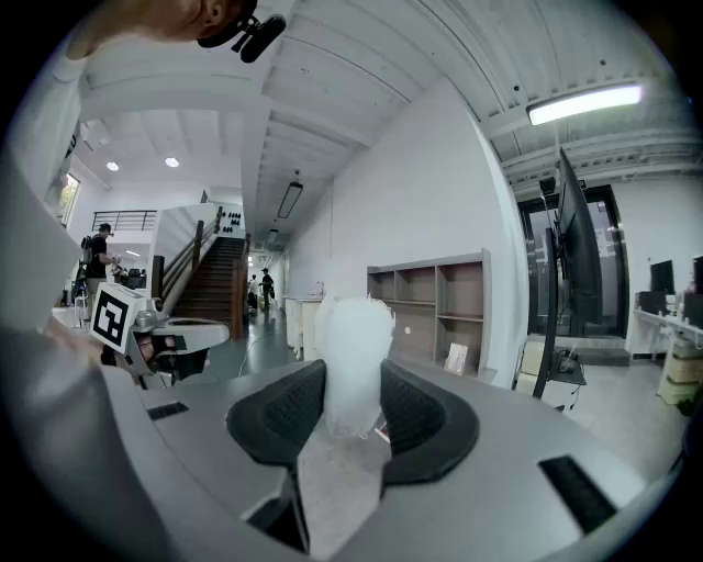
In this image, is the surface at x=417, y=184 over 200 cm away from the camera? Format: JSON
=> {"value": false}
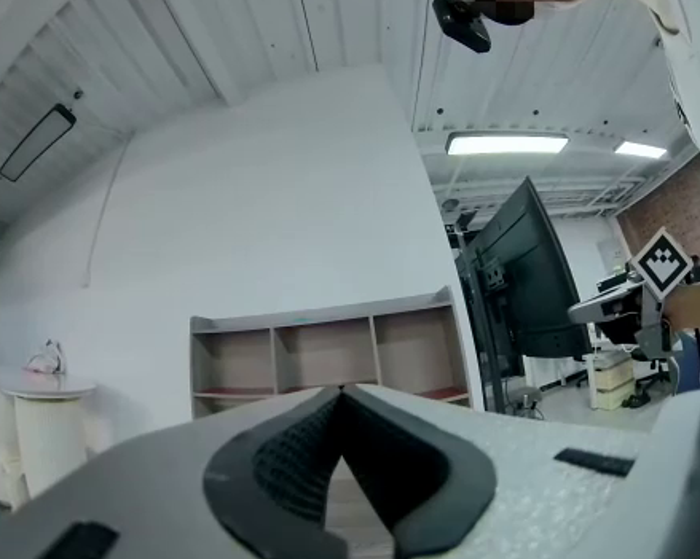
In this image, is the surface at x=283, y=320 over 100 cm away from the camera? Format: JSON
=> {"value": false}
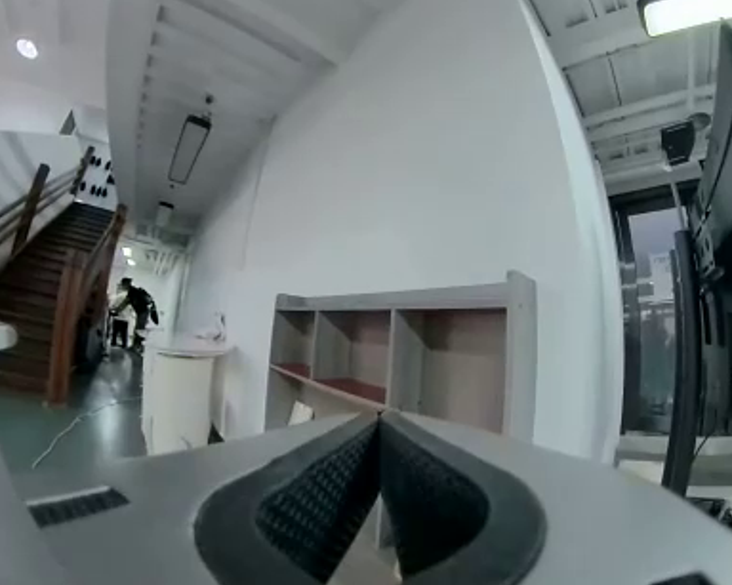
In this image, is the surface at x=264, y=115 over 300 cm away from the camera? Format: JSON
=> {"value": false}
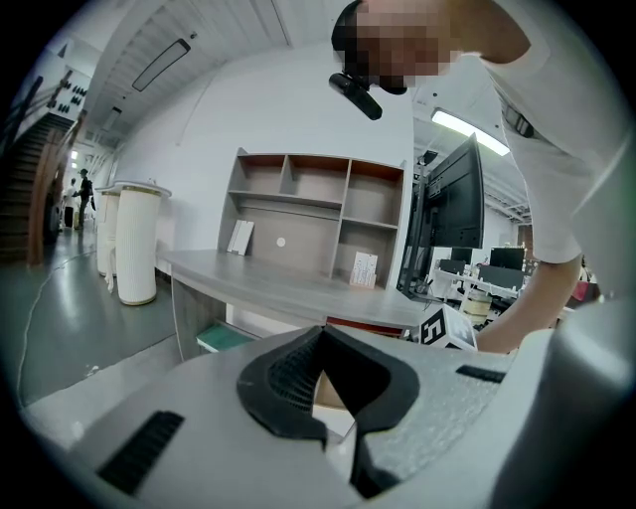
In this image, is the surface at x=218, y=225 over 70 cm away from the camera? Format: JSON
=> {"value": true}
